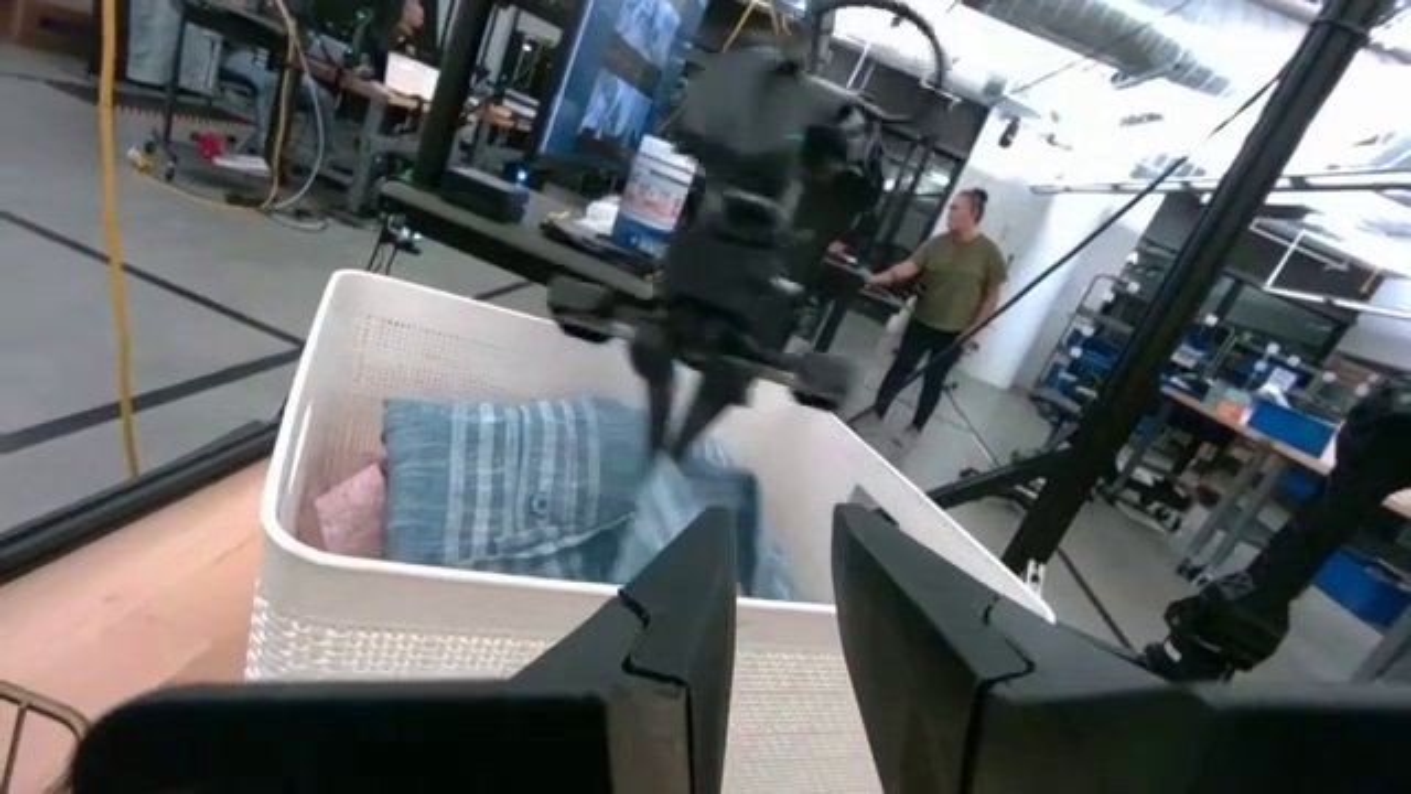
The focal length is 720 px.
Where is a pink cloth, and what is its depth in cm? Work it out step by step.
Position in the image: (342, 508)
Edges: (314, 506), (384, 506)
Apparent size = 384 - 314 = 70 px
Real size ≈ 3.6 cm
Depth = focal length * real size / apparent size = 720 * 3.6 / 70 = 37.0 cm
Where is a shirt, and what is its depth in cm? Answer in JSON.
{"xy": [508, 497], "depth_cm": 41.0}
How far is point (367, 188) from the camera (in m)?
4.783
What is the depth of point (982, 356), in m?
6.248
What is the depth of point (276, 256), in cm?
364.1
